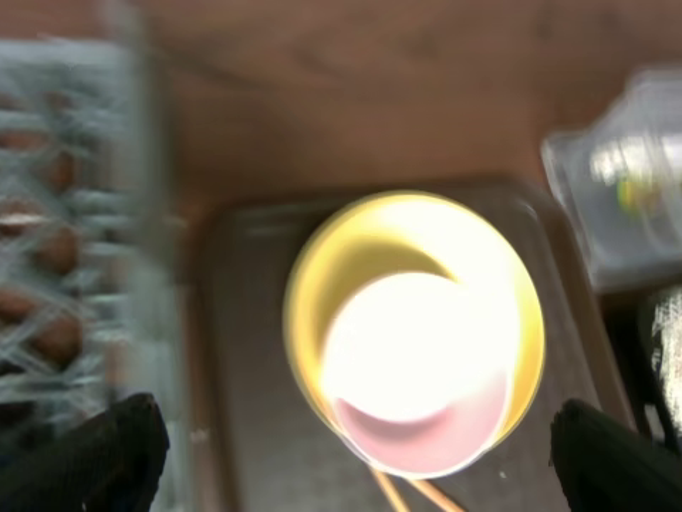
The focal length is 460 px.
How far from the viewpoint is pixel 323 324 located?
31.5cm

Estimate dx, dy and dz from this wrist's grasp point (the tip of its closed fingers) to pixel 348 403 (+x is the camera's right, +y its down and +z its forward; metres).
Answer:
(0.003, 0.063, 0.208)

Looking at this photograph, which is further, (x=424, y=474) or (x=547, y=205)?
(x=547, y=205)

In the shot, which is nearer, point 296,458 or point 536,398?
point 296,458

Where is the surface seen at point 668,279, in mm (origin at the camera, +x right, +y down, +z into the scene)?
(286, 21, 389)

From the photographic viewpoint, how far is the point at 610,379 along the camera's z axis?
0.348 metres

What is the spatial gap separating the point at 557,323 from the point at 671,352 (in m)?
0.109

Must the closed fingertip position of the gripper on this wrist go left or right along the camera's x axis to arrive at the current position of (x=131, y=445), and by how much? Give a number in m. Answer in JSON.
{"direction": "left", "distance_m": 0.042}

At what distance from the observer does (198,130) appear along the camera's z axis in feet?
1.131

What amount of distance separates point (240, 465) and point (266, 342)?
7.7 cm

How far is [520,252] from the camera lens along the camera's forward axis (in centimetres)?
36.9

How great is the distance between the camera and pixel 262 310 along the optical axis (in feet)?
1.033

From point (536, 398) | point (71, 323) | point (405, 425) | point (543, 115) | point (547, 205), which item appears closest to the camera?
point (71, 323)

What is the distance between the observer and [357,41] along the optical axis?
395 millimetres

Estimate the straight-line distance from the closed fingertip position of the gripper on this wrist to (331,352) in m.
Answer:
0.218

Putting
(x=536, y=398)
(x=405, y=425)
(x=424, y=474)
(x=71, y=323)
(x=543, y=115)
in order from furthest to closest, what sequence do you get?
(x=543, y=115) → (x=536, y=398) → (x=405, y=425) → (x=71, y=323) → (x=424, y=474)

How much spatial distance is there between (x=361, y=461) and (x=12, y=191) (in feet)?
0.919

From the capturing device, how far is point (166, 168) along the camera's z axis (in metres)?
0.329

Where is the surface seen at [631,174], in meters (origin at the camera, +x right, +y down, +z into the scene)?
(0.253, -0.071, 0.389)

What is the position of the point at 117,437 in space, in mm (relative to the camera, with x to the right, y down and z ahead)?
(-39, 32, 82)

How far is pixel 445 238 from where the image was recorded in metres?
0.350

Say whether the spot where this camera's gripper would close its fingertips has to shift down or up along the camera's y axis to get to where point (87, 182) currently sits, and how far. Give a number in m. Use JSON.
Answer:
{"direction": "up", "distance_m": 0.081}

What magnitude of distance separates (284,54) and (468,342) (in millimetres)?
269

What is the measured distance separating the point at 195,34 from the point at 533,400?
0.383m

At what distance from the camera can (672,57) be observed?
1.551ft

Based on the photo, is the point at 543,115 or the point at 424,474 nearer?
the point at 424,474

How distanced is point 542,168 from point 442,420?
235mm
